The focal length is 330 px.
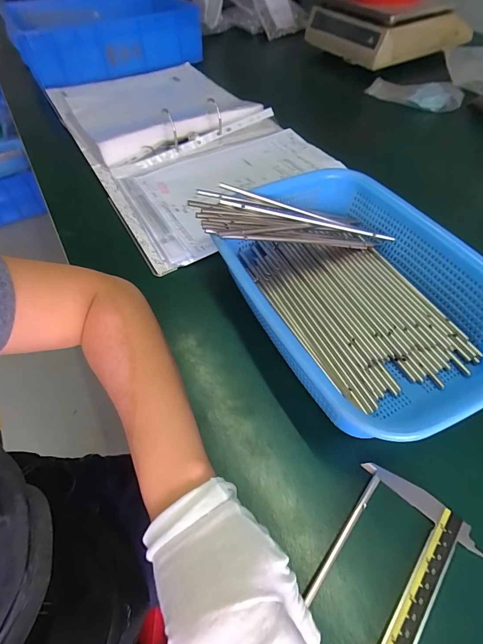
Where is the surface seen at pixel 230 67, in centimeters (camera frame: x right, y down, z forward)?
(-3.2, -75.6, 93.8)

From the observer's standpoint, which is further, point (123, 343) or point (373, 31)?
point (373, 31)

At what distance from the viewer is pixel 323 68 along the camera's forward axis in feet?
2.571

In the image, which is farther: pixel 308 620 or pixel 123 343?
pixel 123 343

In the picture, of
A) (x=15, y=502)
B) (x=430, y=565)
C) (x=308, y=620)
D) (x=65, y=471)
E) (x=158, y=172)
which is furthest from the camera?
(x=158, y=172)

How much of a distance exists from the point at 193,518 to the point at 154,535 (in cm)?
2.8

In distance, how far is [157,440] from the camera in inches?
9.43

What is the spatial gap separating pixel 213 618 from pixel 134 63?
2.871ft

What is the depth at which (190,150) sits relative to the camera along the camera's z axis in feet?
1.694

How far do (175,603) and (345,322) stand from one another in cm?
25.6

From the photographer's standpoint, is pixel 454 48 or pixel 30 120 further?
pixel 30 120

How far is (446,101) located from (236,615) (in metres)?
0.815

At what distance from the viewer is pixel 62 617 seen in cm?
29.4

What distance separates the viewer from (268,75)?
0.919 meters

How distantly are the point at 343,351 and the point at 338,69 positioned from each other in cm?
77.5

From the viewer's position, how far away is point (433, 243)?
0.332 metres

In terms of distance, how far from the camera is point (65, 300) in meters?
0.266

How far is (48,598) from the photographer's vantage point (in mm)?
299

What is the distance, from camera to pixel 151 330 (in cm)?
28.4

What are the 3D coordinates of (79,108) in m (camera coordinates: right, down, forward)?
(-0.289, -0.382, 0.567)

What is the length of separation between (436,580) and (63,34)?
961 millimetres

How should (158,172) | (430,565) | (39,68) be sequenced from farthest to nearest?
(39,68) → (158,172) → (430,565)

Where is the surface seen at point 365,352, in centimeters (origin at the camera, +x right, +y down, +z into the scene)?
(11.9, 2.9, 31.7)
